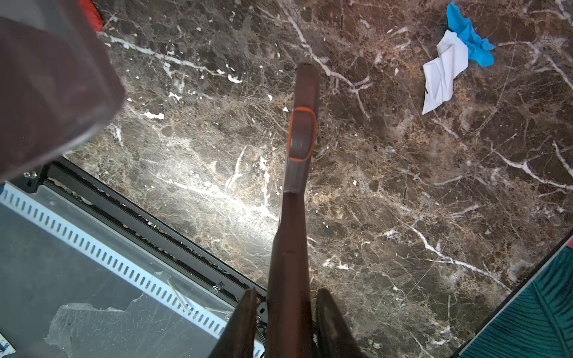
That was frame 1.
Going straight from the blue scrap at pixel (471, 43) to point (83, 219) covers 0.636 metres.
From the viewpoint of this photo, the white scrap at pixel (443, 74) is 0.269 metres away.
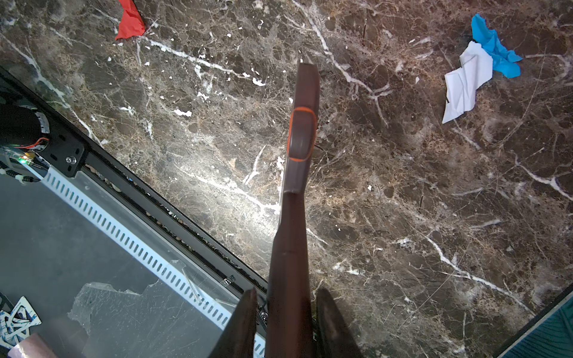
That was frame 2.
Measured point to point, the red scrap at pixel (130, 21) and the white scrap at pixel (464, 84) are 0.507 metres apart.
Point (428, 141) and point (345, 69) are 0.157 metres apart.
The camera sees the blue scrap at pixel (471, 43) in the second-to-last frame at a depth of 0.264 metres.
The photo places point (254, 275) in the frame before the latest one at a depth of 0.348 metres.
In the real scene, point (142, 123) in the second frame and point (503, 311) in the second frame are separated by 0.655 metres, point to point.
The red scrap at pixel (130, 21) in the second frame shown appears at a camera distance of 0.323 metres.
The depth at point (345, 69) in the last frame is 0.297 metres.
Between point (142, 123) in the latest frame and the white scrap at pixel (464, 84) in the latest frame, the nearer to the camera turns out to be the white scrap at pixel (464, 84) in the latest frame.
